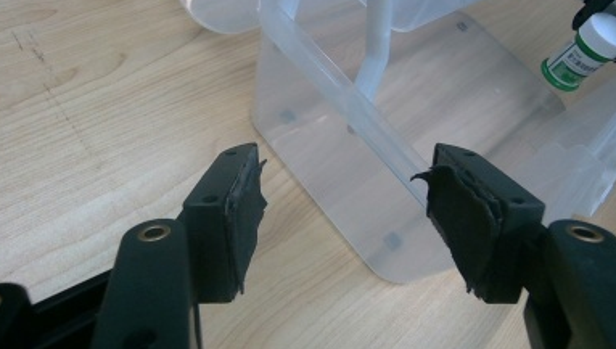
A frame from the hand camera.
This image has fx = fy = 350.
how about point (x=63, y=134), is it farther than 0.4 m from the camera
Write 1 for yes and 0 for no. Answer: 0
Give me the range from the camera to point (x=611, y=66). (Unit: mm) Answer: Point (x=611, y=66) sits about 427 mm away.
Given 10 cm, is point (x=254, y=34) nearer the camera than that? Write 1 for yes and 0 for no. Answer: 0
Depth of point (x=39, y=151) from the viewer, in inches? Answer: I'd say 8.4 in.
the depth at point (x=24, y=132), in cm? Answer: That's 21.8 cm.
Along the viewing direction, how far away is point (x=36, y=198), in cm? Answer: Depth: 20.2 cm.
